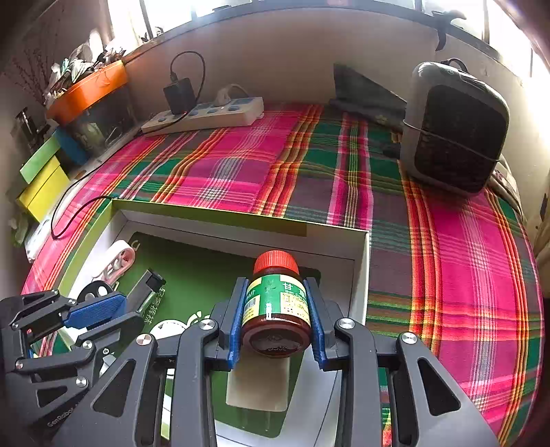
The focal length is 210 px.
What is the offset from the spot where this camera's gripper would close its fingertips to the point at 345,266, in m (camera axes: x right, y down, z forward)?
(0.047, -0.012, 0.007)

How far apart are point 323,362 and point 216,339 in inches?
1.66

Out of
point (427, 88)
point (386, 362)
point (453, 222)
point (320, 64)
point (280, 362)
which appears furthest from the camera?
point (320, 64)

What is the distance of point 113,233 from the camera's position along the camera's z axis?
0.594 feet

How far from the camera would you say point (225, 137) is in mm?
283

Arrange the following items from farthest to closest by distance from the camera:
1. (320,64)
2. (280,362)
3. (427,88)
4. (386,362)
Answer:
(320,64) → (427,88) → (280,362) → (386,362)

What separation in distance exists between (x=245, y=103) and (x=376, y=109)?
0.210 m

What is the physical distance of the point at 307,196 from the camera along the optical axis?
18.7cm

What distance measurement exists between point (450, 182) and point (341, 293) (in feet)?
0.549

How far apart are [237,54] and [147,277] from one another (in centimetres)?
39.3

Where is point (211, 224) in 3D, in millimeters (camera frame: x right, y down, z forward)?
(-46, -5, 151)

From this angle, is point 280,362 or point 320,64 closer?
point 280,362

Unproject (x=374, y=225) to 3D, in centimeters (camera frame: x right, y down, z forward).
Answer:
(8.3, -0.4, 16.1)

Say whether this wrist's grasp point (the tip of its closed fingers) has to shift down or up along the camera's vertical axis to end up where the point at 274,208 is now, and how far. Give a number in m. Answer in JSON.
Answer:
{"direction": "up", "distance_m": 0.056}

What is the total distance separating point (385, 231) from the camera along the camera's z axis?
0.156 metres

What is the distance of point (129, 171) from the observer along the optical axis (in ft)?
0.903

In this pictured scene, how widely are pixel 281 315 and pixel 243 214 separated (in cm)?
7.4

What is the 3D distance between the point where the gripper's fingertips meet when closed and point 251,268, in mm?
27

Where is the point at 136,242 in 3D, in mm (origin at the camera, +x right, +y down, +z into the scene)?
(-136, 12, 177)

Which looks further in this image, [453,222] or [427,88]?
[453,222]

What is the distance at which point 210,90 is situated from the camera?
35.9cm

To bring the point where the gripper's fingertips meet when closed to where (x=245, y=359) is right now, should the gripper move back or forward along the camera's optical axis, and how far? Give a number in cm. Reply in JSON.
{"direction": "back", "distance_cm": 3.5}

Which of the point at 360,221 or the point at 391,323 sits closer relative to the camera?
the point at 391,323

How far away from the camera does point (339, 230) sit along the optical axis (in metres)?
0.120

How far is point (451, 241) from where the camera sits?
140mm

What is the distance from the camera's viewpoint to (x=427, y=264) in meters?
0.132

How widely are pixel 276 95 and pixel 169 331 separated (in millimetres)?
399
